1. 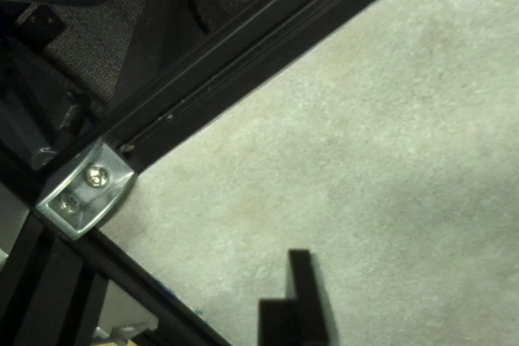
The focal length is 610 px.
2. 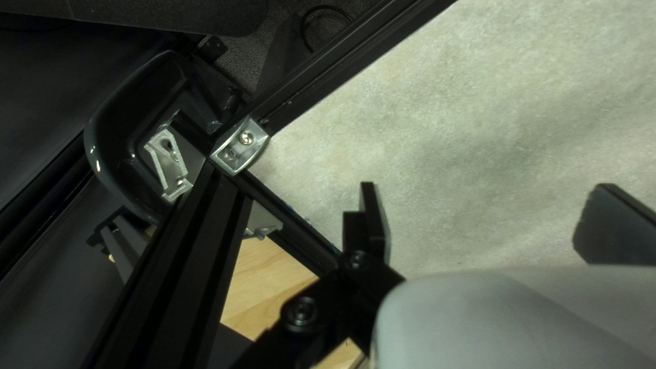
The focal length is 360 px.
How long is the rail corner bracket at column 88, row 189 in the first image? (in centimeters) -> 3.5 cm
